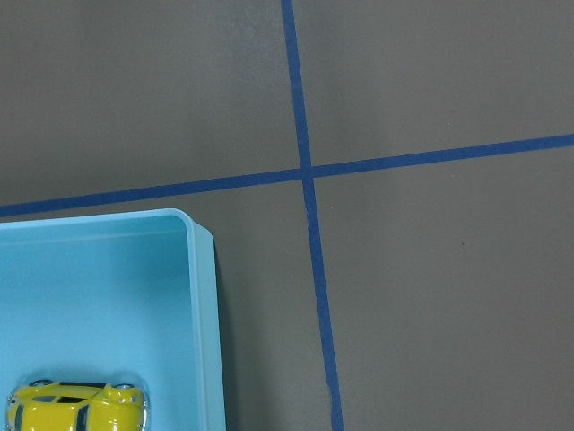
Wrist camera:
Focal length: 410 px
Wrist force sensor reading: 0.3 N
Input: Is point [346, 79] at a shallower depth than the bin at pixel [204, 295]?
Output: no
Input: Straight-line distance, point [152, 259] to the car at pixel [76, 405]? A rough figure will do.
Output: 13 centimeters
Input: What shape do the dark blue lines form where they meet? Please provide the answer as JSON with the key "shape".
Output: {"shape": "cross"}
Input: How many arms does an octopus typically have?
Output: An octopus typically has eight arms.
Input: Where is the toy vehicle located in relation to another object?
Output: Inside the light blue container
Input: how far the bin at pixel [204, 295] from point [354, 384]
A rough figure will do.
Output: 16 centimeters
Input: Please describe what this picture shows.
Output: The picture shows a grey surface marked with crossing lines of dark blue tape, with a light blue container holding a yellow toy car at the lower left.
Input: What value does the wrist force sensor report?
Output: The wrist force sensor reports 0.3 N.
